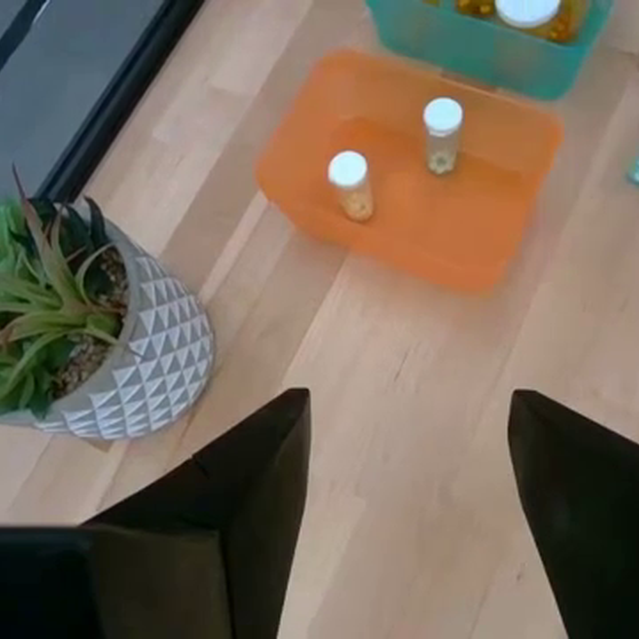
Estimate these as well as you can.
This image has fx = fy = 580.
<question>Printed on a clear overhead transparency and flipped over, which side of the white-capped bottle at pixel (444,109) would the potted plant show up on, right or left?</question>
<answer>Right.</answer>
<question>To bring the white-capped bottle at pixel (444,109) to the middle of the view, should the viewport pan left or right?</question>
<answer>Right.</answer>
